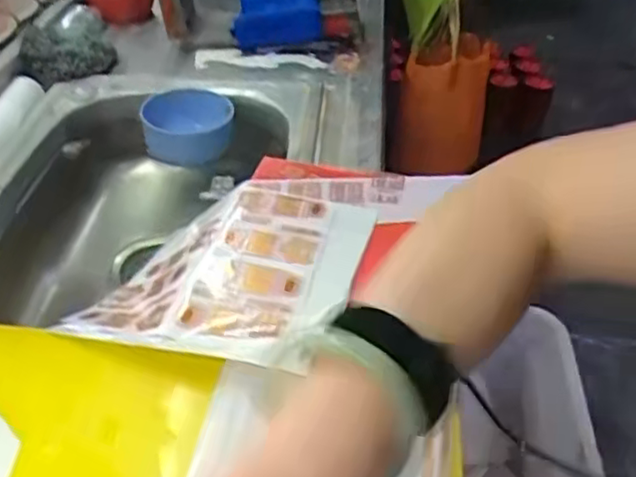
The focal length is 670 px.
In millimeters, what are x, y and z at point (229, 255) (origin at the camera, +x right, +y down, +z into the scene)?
(-79, 15, 590)

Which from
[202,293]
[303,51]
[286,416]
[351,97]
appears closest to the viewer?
[286,416]

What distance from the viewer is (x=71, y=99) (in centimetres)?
83.7

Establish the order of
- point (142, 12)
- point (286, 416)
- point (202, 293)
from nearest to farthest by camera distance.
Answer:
point (286, 416), point (202, 293), point (142, 12)

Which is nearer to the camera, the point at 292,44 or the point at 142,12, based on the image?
the point at 292,44

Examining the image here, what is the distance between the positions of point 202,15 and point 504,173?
776 millimetres

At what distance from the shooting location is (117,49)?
92.7cm

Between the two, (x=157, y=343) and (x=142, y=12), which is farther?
(x=142, y=12)

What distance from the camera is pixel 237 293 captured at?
0.533 meters

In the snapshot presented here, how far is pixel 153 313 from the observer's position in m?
0.538

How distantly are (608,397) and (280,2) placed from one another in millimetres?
888

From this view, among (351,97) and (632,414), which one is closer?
(351,97)

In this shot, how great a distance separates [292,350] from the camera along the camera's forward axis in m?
0.495

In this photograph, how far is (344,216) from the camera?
62.7cm

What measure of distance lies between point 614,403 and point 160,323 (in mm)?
991

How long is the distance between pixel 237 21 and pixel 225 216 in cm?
41.7

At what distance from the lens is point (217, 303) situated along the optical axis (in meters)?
0.532

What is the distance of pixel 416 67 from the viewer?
1.119m

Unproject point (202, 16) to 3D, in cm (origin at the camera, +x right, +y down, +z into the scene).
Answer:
(-17.4, -33.4, 99.6)

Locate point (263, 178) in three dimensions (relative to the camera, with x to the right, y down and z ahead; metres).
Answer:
(-0.055, -0.062, 0.679)

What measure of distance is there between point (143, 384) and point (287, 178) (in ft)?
0.912

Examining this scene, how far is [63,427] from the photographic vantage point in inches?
17.56
